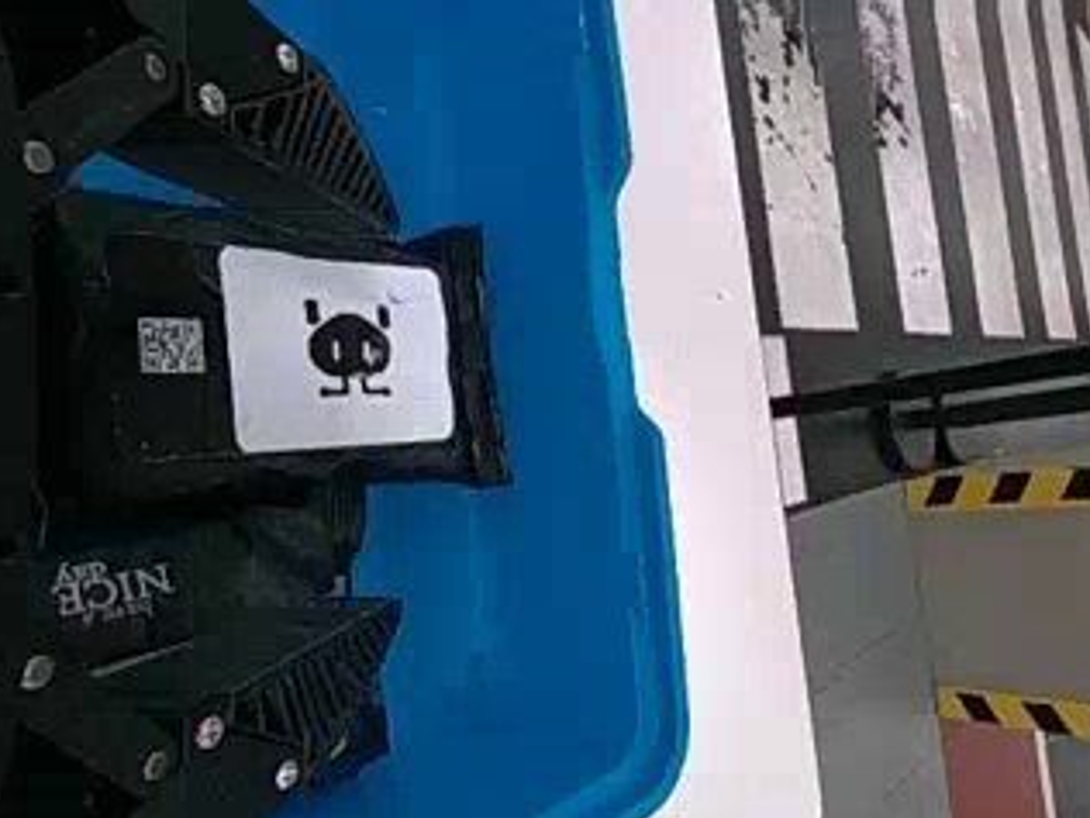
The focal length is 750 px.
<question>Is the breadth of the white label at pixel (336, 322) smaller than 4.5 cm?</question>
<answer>nope</answer>
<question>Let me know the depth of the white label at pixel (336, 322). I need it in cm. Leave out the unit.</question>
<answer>21.3</answer>
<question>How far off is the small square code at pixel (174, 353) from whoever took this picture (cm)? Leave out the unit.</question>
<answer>18.0</answer>
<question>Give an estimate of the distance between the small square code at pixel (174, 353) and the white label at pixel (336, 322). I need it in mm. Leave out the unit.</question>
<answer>43</answer>
